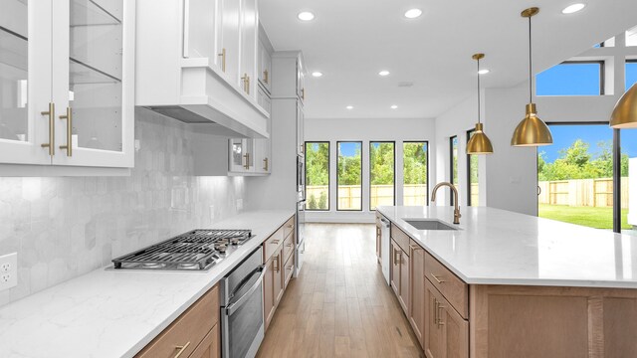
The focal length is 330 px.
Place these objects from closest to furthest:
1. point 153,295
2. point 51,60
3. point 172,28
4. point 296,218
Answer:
point 51,60 → point 153,295 → point 172,28 → point 296,218

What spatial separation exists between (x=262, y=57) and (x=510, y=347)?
3199mm

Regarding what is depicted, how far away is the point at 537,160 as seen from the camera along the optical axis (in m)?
5.62

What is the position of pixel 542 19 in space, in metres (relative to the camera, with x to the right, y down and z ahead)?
(2.16, -1.54, 3.14)

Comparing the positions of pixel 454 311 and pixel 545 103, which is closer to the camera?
pixel 454 311

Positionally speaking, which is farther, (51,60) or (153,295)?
(153,295)

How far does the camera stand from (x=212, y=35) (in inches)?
63.3

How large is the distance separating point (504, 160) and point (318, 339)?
464cm

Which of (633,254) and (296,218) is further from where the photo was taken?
(296,218)

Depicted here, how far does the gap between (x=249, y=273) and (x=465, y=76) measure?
177 inches

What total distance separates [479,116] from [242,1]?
4797mm

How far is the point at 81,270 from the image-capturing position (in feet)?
4.51

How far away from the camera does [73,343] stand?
825mm

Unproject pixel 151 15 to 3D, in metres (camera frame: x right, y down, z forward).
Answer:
(-0.69, -0.68, 1.36)

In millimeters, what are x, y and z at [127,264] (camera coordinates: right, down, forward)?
(-857, 383, 1471)

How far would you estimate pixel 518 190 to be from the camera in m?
5.57

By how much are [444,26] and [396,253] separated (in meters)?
2.30

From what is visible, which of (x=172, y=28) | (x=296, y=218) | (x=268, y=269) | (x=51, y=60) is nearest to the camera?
(x=51, y=60)

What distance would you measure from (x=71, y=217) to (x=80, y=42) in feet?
2.29

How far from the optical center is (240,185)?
362 cm

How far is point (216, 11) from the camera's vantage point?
1.65 m

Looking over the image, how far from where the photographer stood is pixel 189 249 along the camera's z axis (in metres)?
1.77

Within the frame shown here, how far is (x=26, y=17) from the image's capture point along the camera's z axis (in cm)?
84
